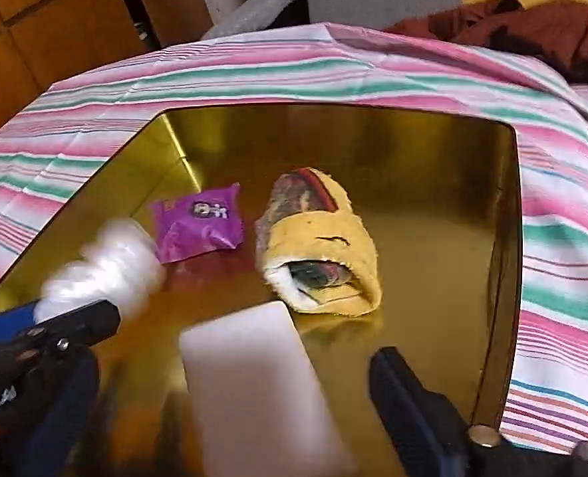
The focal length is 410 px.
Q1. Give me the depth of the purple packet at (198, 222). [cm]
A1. 24.8

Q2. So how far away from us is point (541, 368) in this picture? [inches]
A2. 6.5

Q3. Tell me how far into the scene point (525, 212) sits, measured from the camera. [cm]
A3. 22.9

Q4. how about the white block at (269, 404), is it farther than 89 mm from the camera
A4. Yes.

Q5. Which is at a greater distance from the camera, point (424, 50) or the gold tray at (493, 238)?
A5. point (424, 50)

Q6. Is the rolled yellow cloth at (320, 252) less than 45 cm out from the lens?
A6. Yes.

